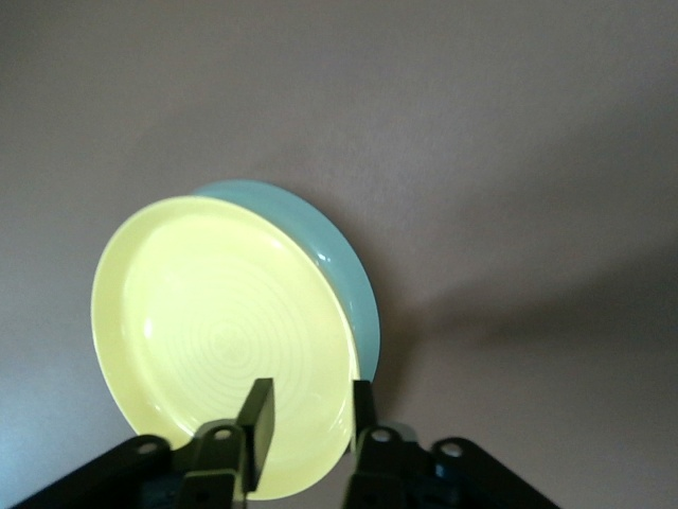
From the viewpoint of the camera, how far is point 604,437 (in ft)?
0.685

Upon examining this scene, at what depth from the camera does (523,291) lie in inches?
8.23

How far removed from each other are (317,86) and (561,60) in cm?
12.1

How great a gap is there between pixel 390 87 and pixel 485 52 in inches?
1.90

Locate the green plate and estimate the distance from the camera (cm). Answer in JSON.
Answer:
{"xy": [354, 286], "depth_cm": 22.6}

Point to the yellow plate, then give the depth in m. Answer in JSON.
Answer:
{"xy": [212, 330], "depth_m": 0.256}

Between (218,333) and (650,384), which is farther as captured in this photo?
(218,333)

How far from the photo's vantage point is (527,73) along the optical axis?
0.190 m

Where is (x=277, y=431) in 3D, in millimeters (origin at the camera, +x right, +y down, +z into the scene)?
(-39, 105, 245)

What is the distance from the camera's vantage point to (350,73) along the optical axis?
0.219 m

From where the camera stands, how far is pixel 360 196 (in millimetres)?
230

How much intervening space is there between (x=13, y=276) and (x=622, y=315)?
45.0 cm

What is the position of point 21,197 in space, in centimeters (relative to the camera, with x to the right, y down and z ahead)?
(-26.1, -4.8, 33.1)

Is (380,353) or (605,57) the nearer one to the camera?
(605,57)

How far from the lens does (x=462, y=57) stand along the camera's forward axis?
0.198 meters

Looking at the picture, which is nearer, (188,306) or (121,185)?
(188,306)

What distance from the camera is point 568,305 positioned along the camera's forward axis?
7.98 inches

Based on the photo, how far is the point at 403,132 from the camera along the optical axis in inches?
8.47

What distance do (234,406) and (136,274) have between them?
0.106 metres
